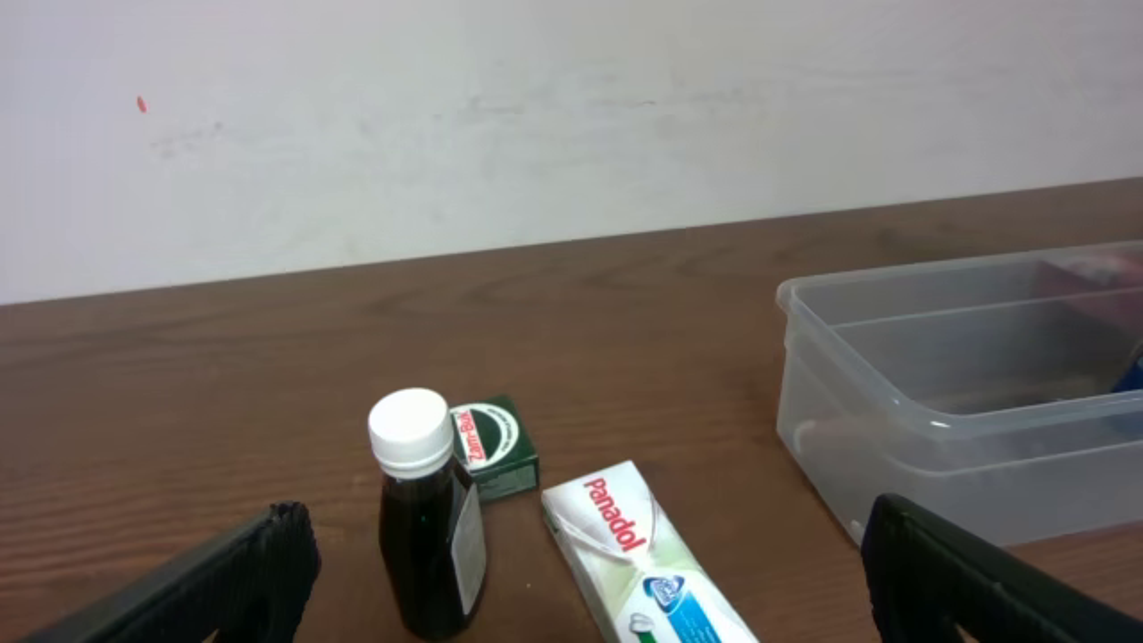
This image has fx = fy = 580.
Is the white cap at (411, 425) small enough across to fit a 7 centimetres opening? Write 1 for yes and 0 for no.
1
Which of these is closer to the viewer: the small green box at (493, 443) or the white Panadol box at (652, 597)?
The white Panadol box.
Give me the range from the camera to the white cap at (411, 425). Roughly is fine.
About 21 centimetres.
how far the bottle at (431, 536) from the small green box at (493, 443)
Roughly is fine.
About 10 centimetres.
